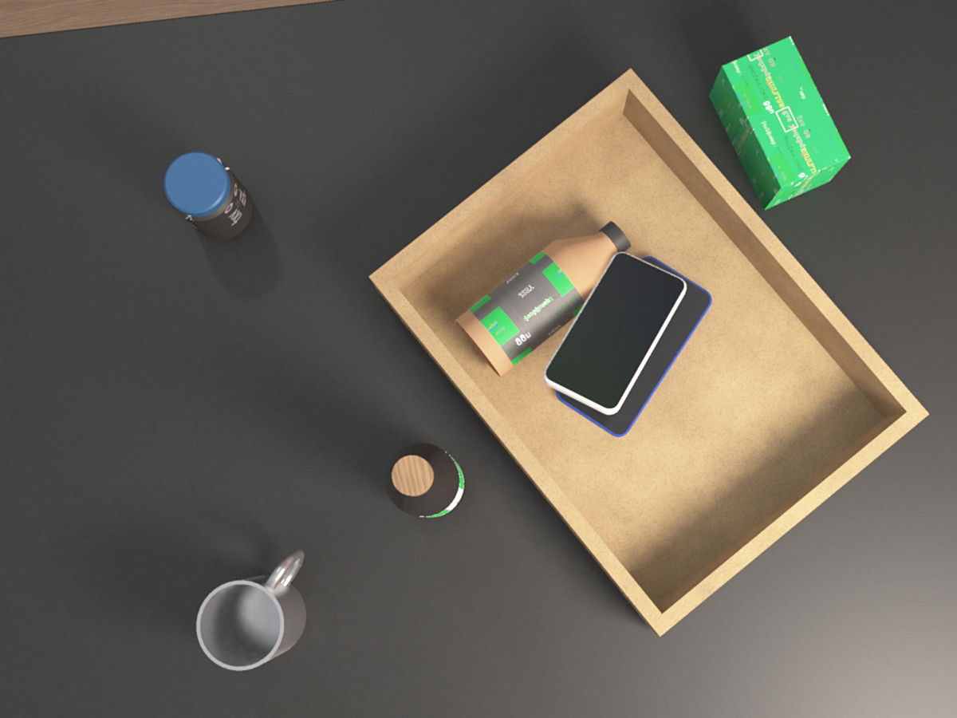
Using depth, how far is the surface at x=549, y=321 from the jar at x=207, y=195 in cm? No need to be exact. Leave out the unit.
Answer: 32
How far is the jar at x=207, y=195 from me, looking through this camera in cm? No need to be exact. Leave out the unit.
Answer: 113
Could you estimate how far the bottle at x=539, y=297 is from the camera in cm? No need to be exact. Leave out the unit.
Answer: 114
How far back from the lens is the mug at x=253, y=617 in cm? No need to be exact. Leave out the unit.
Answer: 118
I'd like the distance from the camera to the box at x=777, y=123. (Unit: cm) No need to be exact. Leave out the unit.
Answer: 114
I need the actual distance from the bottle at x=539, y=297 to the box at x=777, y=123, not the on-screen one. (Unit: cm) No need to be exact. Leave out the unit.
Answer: 26
